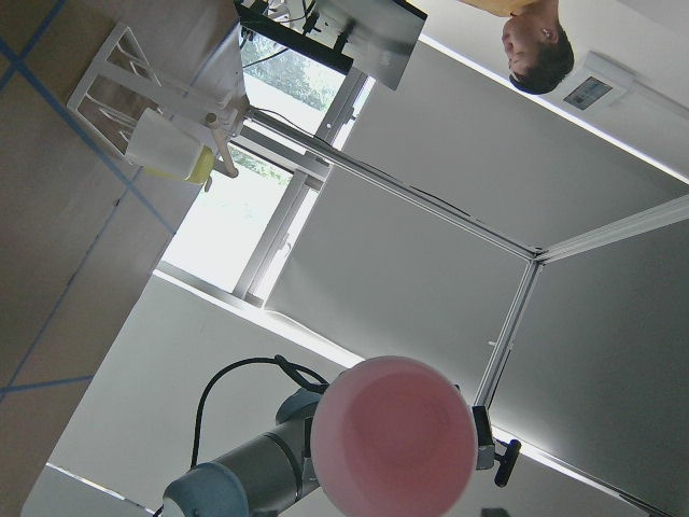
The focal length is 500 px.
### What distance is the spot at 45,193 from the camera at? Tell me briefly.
Depth: 26.7 in.

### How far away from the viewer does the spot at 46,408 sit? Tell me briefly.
Roughly 40.3 in from the viewpoint.

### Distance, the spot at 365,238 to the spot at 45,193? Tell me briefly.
About 78.9 in, straight-line.

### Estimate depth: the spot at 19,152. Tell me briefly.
Close to 23.2 in.

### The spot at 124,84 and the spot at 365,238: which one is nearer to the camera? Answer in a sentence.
The spot at 124,84 is the nearer one.

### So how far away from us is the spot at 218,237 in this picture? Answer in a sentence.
Its depth is about 107.8 in.

